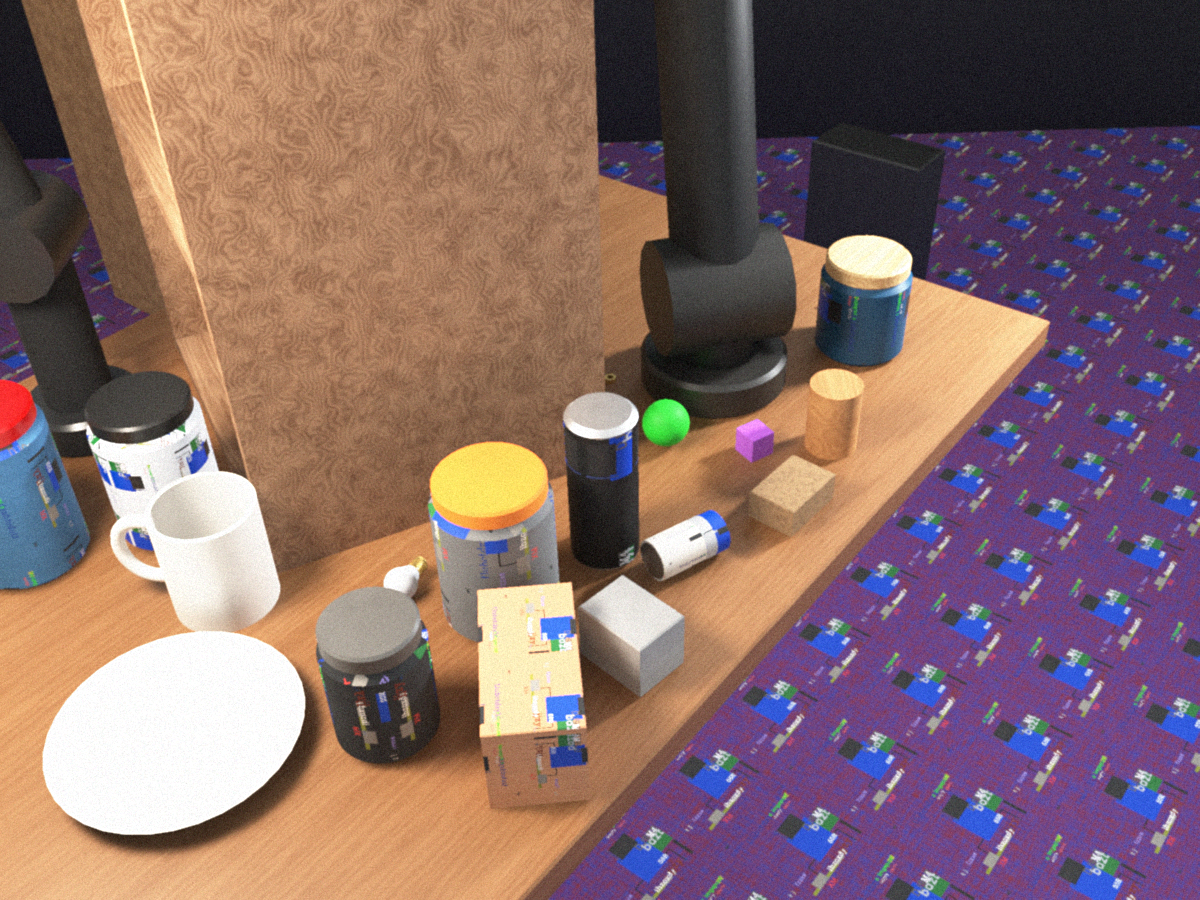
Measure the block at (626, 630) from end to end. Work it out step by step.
True size ≈ 7.8 cm
Opposite edges: (586, 601), (676, 667)
Size in the image = √((676 − 586)² + (667 − 601)²) = 112 px
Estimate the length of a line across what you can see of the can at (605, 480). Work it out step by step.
True size ≈ 5.1 cm
Opposite edges: (567, 482), (638, 480)
Size in the image = √((638 − 567)² + (482 − 480)²) = 71 px
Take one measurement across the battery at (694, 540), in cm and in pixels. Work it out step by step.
True size ≈ 6.9 cm
Opposite edges: (644, 564), (726, 525)
Size in the image = √((726 − 644)² + (564 − 525)²) = 91 px
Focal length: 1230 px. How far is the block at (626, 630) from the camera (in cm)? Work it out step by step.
Depth = focal length × true size / size in the image = 1230 × 7.8 / 112 = 85.7 cm
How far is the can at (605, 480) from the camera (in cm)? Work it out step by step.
Depth = focal length × true size / size in the image = 1230 × 5.1 / 71 = 88.4 cm
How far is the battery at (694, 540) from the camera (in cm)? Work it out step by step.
Depth = focal length × true size / size in the image = 1230 × 6.9 / 91 = 93.3 cm
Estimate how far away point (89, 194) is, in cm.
280.2
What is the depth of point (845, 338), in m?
1.116
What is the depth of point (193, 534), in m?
0.918
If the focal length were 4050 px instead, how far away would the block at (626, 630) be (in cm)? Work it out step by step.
Depth = focal length × true size / size in the image = 4050 × 7.8 / 112 = 282.1 cm
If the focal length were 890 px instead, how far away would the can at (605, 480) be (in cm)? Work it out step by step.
Depth = focal length × true size / size in the image = 890 × 5.1 / 71 = 63.9 cm
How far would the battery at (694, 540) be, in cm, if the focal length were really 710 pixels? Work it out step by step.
Depth = focal length × true size / size in the image = 710 × 6.9 / 91 = 53.8 cm
